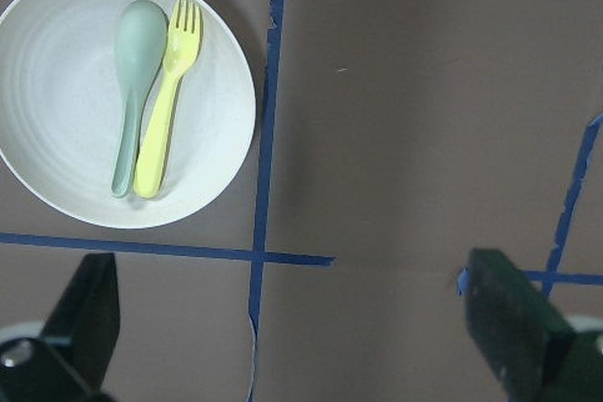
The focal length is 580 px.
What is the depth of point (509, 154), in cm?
43.9
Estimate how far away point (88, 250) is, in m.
0.492
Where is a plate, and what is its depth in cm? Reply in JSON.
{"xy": [51, 100], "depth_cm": 44.2}
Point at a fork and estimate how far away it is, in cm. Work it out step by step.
Location: (184, 36)
Opposite edges: (146, 198), (192, 2)
Size in the image = √((192 − 146)² + (198 − 2)²) = 201 px
Real size ≈ 15.3 cm
Depth = focal length × real size ÷ size in the image = 580 × 15.3 ÷ 201 = 44.1 cm
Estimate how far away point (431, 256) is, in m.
0.474
